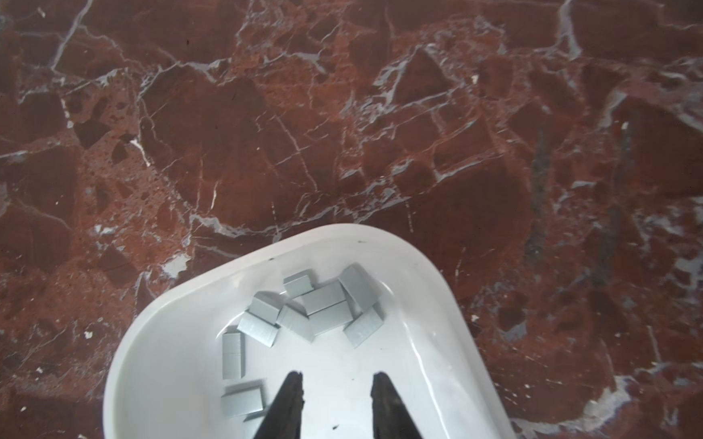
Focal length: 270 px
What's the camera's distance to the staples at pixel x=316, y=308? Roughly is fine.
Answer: 17 cm
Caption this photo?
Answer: Small silvery blocks lie in a white container on a reddish-brown marbled surface, with dark gripper fingers above them.
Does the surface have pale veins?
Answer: Yes, pale veins run through it.
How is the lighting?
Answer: The lighting is soft and fairly dim, with the corners of the image darker.
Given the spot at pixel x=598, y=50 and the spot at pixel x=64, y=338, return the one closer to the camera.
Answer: the spot at pixel x=64, y=338
